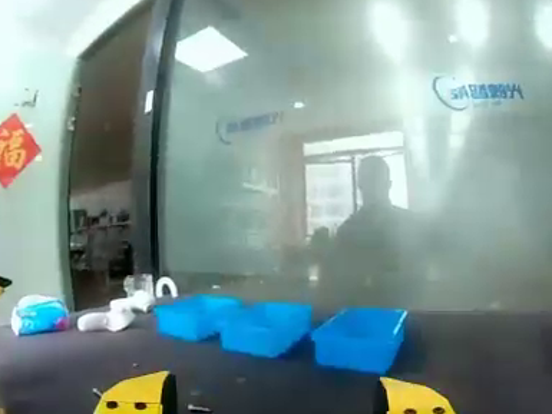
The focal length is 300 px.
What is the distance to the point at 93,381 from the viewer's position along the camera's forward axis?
1.035 ft

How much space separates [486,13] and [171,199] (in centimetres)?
116.9

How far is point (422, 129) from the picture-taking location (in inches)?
25.60

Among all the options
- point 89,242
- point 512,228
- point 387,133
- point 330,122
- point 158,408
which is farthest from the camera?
point 89,242

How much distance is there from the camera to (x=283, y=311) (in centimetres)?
58.7

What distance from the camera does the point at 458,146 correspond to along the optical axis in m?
0.608

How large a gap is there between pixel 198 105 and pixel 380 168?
64.9 centimetres

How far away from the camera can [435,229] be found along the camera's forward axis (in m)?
0.628

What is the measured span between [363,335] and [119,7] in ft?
6.551

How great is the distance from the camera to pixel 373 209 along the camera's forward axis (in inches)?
27.61

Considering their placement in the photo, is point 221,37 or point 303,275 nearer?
point 303,275

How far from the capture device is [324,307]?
746mm

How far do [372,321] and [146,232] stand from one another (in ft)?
2.713

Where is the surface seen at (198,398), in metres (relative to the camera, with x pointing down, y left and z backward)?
(0.230, 0.096, -0.306)

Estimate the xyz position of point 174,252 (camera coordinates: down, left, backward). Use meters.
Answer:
(0.156, 0.357, -1.015)

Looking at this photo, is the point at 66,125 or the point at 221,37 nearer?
the point at 221,37

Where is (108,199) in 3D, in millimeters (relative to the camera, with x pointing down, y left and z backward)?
(-53, 832, -1350)

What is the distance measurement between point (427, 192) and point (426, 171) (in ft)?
0.166

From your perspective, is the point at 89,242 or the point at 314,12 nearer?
the point at 314,12

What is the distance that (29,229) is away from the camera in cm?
132.5

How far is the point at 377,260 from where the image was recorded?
689 mm

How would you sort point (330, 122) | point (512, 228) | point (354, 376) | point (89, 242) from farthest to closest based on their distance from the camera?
point (89, 242) → point (330, 122) → point (512, 228) → point (354, 376)

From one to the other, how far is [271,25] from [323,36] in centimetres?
19.8
